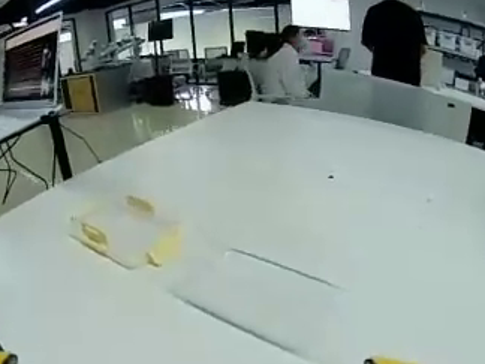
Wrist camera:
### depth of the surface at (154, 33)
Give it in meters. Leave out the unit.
3.987

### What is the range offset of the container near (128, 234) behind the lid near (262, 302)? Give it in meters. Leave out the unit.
0.109

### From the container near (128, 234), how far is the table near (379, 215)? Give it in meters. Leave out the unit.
0.410

